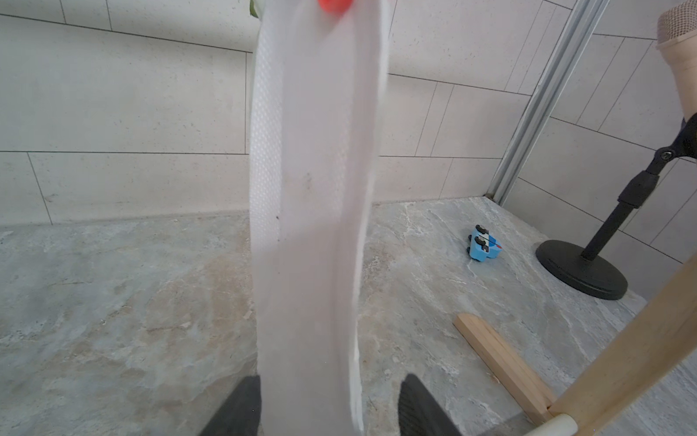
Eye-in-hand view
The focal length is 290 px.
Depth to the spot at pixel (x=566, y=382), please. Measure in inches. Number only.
11.5
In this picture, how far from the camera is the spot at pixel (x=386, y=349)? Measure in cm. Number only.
27.5
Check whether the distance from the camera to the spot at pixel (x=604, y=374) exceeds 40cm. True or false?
false
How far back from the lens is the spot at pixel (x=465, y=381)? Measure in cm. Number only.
26.7
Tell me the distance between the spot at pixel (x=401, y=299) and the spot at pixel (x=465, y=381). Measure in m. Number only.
0.096
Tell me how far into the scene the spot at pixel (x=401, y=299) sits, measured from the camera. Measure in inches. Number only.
13.2
